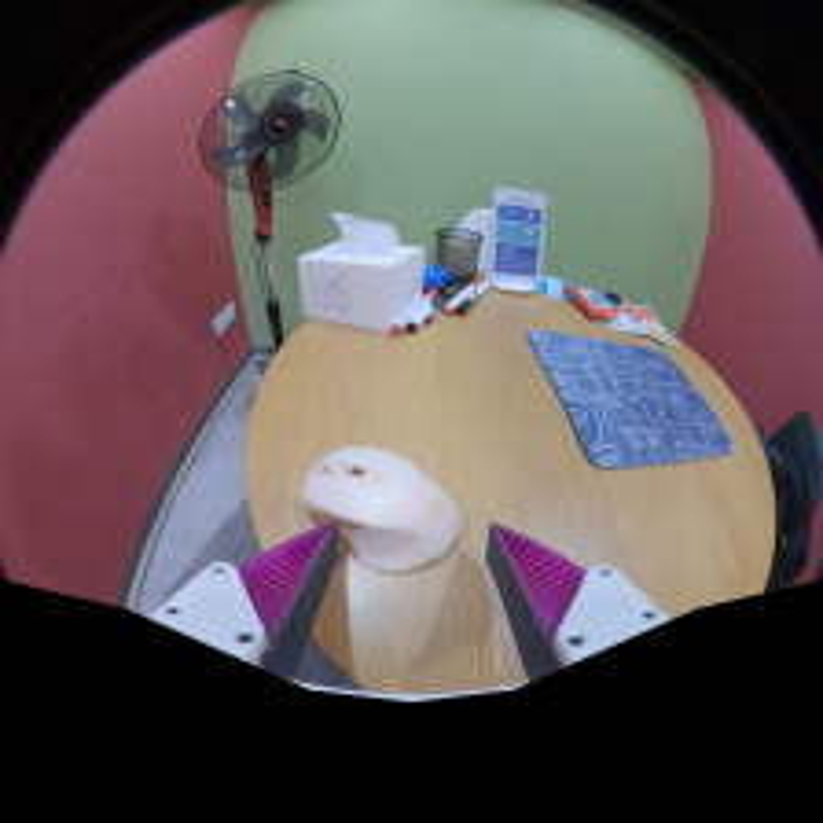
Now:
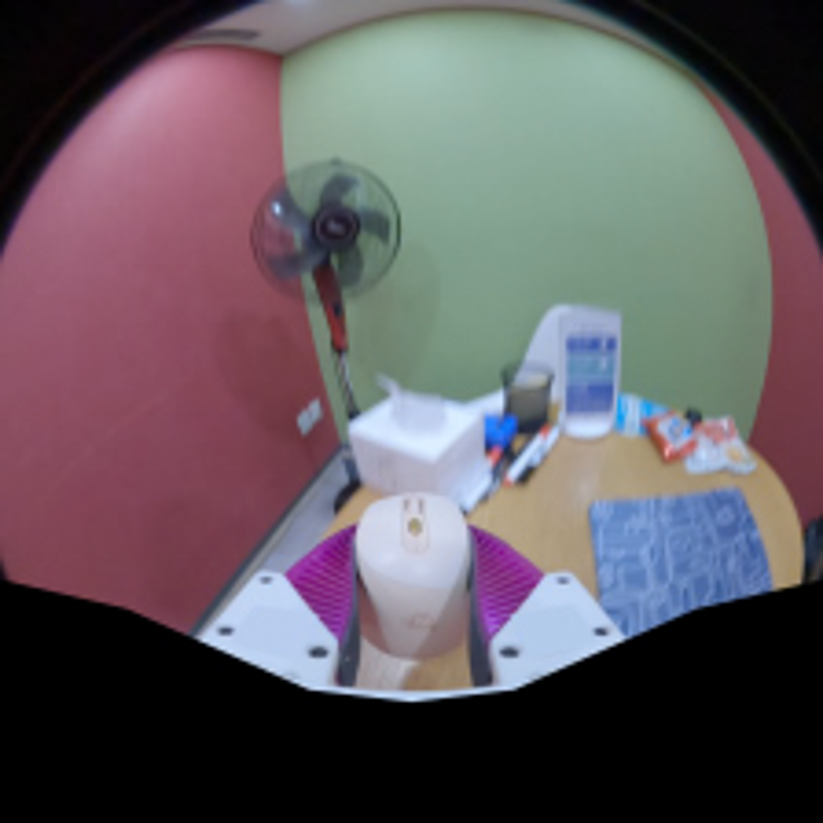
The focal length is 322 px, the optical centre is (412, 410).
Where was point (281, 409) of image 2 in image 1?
[198, 310]
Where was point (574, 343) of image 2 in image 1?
[504, 211]
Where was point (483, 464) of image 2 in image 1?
[422, 298]
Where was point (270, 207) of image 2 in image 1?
[222, 107]
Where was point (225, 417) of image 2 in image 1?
[147, 318]
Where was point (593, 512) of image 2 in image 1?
[531, 336]
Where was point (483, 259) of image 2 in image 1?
[410, 164]
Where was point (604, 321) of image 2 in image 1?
[532, 198]
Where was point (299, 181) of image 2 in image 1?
[254, 86]
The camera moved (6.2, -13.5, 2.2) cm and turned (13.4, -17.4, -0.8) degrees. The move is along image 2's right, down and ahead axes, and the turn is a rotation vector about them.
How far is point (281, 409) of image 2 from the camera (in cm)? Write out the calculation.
In image 1: (198, 310)
Lens distortion: too large to triangulate
Depth by eye: about 133.9 cm
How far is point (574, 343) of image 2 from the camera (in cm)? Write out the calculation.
In image 1: (504, 211)
Lens distortion: too large to triangulate
Depth by eye: about 44.1 cm
